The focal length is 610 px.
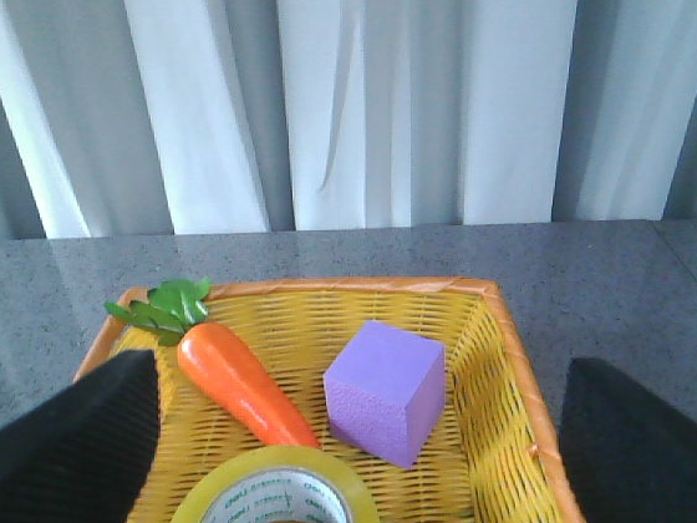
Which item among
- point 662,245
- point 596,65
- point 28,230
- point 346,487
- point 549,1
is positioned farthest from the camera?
point 28,230

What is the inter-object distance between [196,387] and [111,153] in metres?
0.294

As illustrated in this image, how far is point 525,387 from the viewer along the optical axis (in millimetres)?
384

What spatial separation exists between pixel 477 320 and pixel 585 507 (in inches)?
14.71

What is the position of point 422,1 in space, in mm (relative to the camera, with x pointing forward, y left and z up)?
(543, -66, 231)

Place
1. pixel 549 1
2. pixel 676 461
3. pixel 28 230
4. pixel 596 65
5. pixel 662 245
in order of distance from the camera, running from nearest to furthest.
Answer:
pixel 676 461
pixel 549 1
pixel 596 65
pixel 662 245
pixel 28 230

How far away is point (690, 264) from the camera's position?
0.596m

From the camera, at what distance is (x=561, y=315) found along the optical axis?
0.540 metres

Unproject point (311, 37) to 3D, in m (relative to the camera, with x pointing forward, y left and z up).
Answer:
(0.543, 0.033, 0.199)

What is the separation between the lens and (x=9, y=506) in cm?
7.1

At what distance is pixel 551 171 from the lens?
0.624 m

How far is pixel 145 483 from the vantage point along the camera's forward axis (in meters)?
0.101

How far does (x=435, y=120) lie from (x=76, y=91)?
1.139 feet

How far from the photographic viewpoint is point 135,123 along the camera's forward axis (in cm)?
61.6

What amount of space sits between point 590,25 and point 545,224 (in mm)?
205

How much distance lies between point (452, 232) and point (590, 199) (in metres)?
0.155

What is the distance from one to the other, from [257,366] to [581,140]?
1.346 ft

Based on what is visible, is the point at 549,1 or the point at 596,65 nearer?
the point at 549,1

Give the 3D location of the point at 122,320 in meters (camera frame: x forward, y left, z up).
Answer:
(0.442, 0.160, -0.042)

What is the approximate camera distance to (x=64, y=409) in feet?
0.308

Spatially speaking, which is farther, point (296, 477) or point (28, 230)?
point (28, 230)

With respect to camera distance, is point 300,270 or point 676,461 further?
point 300,270

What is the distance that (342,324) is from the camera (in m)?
0.476
